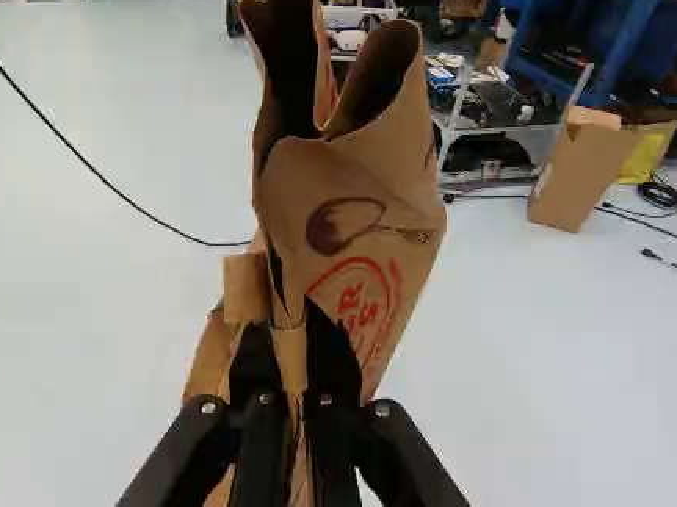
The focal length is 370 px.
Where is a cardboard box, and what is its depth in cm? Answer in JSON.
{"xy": [591, 146], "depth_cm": 145.0}
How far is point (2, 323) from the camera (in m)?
1.196
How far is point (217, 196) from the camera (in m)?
1.751
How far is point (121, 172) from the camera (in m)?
1.886
